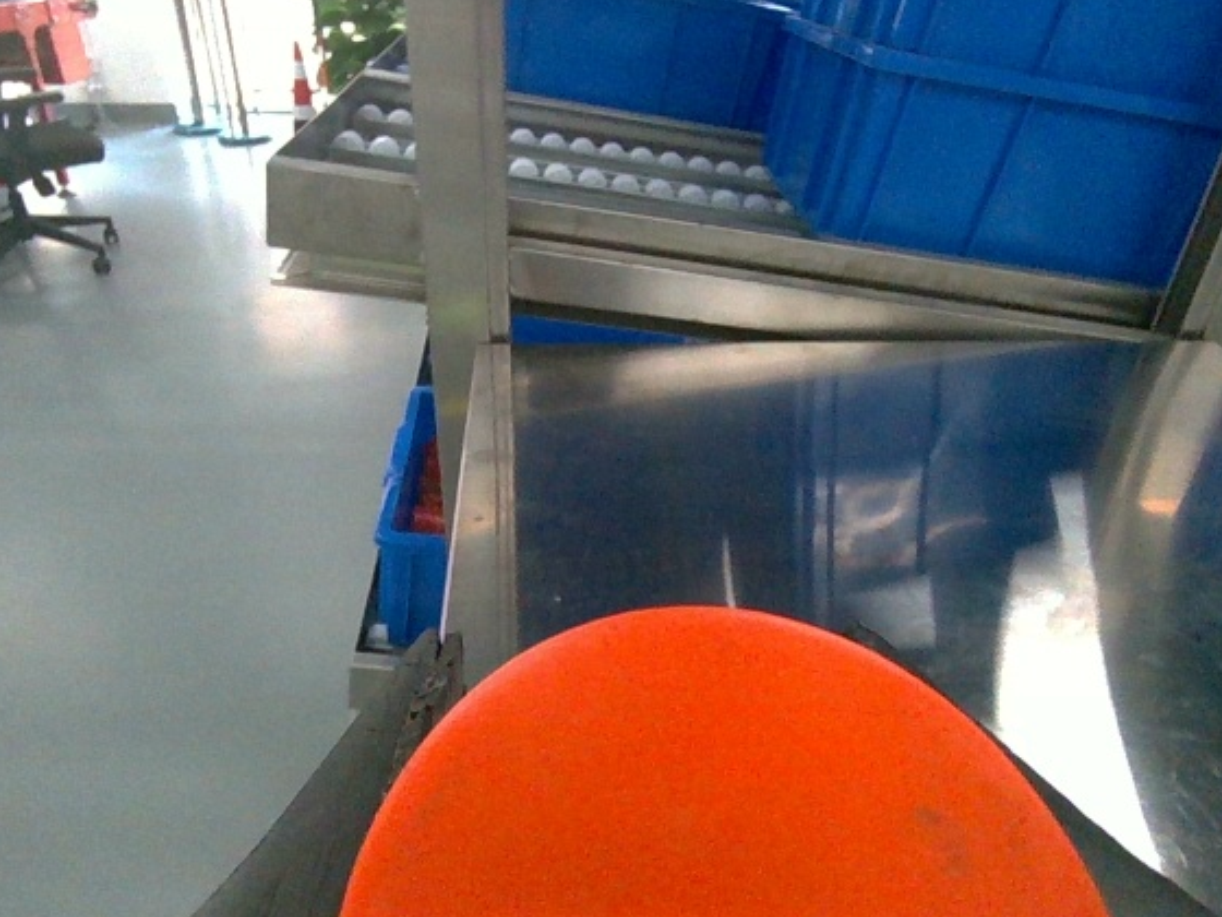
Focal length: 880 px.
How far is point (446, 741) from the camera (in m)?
0.069
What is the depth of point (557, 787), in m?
0.066
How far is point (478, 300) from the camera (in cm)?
70.2
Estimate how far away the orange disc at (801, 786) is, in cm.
7.0
